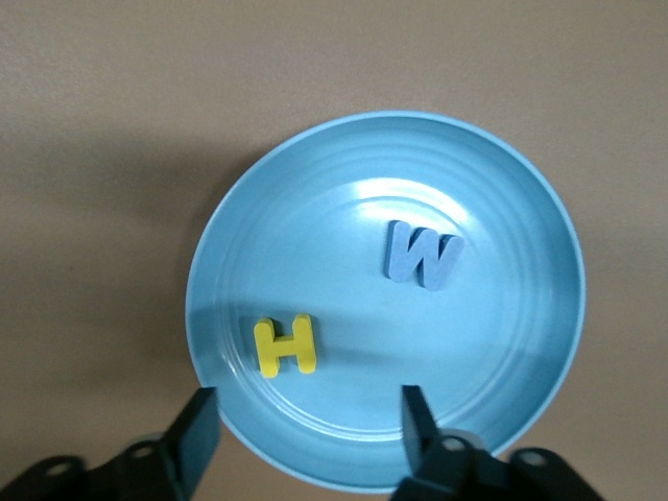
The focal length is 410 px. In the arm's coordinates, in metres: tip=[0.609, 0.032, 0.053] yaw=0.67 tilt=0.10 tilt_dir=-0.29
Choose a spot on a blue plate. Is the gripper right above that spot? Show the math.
Blue plate: pixel (295, 242)
Spot straight below the gripper: (309, 348)
Gap right in the image ≈ -0.006 m
Gap up in the image ≈ 0.056 m
Image right, in the arm's axes = (cos(yaw), sin(yaw)) = (cos(0.67), sin(0.67)) = (0.784, 0.621)
Image up, in the arm's axes = (-sin(yaw), cos(yaw)) = (-0.621, 0.784)
Move = gap right × image right + gap up × image up = -0.006 × (0.784, 0.621) + 0.056 × (-0.621, 0.784) = (-0.039, 0.040) m
New position = tip + move = (0.609, 0.032) + (-0.039, 0.040) = (0.570, 0.072) m
Length of the move = √((-0.039)² + 0.040²) = 0.056 m
Lined up (within 0.02 m)? 0.056 ≥ 0.02, so no
